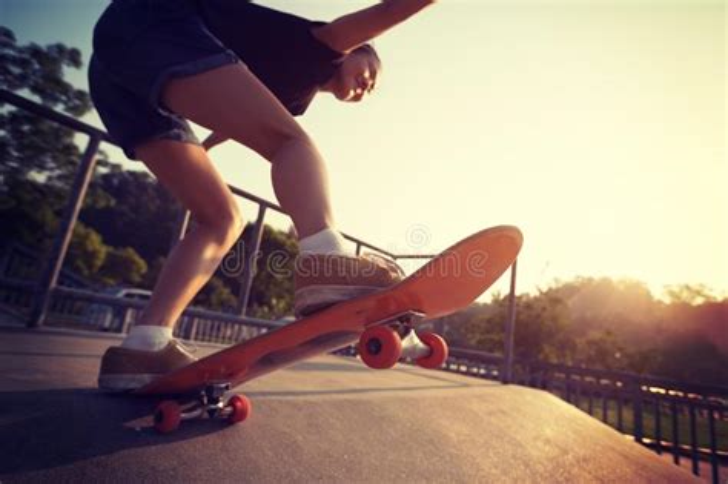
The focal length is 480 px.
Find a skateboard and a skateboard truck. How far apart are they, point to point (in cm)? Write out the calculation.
Skateboard: pixel (344, 328), depth ≈ 92.2 cm
Skateboard truck: pixel (203, 407), depth ≈ 96.3 cm
Gap across the image ≈ 32.9 cm
Depth gap = 96.3 - 92.2 = 4.1 cm
Total distance = sqrt(gap across the image^2 + depth gap^2) = sqrt(32.9^2 + 4.1^2) = 33.2 cm
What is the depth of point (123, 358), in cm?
104.0
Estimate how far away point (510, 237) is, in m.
0.93
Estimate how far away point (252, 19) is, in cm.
103.6
